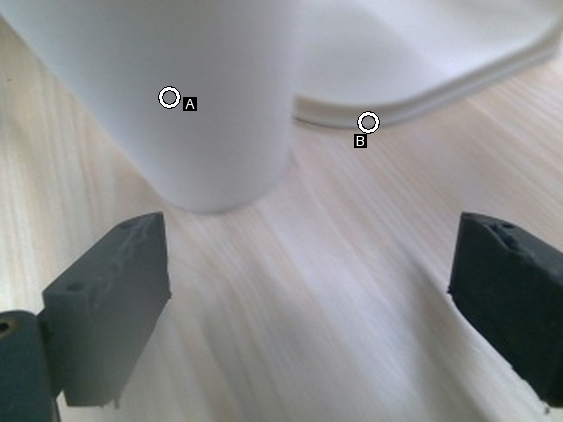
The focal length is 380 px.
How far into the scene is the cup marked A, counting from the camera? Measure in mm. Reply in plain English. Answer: The distance from the camera to the cup marked A comes out to 84 millimeters.
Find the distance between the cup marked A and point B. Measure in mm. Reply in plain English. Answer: Going straight from the cup marked A to point B covers 84 millimeters.
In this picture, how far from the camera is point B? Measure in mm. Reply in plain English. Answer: The distance from the camera to point B is 145 millimeters.
